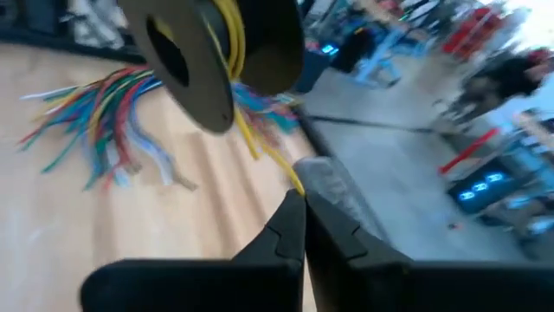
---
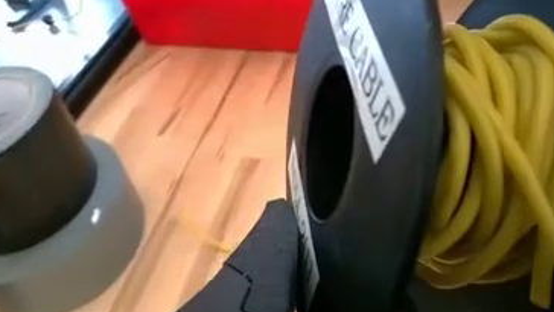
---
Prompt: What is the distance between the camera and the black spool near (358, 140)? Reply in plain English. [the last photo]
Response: The camera is 0.07 meters from the black spool near (358, 140).

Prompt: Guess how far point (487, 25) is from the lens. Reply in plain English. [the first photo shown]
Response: It's roughly 4.07 meters from the lens.

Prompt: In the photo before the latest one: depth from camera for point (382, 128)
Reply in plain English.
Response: 2.72 meters.

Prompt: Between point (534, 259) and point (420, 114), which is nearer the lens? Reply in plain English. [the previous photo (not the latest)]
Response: Should be point (534, 259).

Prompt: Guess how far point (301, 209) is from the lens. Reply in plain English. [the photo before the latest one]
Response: Somewhere near 0.08 meters.

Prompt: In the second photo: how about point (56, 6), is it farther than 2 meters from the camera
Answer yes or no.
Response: yes

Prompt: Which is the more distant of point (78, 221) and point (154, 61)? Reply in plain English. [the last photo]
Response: The farther one is point (154, 61).

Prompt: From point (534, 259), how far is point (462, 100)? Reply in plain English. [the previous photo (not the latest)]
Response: Estimated: 2.27 meters.

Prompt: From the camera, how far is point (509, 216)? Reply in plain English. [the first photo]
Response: Roughly 2.57 meters.

